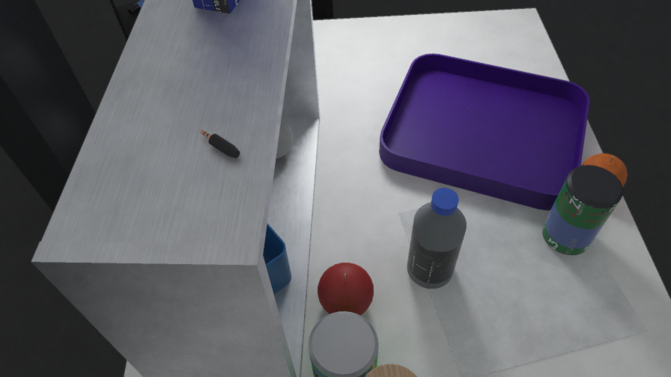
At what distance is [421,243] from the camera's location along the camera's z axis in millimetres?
641

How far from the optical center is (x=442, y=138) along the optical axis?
0.874 metres

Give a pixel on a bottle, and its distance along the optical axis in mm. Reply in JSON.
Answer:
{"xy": [436, 240], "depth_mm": 624}

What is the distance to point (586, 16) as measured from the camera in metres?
2.595

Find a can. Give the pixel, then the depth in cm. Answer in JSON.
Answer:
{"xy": [581, 209], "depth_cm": 65.7}

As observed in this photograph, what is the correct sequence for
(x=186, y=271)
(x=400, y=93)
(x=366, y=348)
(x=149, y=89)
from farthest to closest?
1. (x=400, y=93)
2. (x=366, y=348)
3. (x=149, y=89)
4. (x=186, y=271)

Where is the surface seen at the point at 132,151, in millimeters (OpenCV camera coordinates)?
(-163, -30, 432)

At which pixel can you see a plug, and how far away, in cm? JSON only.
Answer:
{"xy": [222, 144], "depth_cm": 42.1}

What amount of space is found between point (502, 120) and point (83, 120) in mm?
1279

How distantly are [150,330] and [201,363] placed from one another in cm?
8.5

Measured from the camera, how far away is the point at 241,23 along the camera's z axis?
1.745ft

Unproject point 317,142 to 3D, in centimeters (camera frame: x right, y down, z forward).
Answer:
(-2.9, -7.5, 87.6)

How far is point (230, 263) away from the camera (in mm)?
366

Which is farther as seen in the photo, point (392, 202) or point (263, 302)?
point (392, 202)

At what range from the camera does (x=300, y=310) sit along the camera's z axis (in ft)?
2.247

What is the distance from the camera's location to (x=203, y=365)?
20.91 inches

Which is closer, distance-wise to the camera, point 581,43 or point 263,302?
point 263,302

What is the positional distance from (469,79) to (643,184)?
136.6cm

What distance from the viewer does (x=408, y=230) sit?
77.2 centimetres

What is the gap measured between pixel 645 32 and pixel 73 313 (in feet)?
8.785

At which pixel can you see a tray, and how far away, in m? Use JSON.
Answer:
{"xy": [486, 129], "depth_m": 0.883}
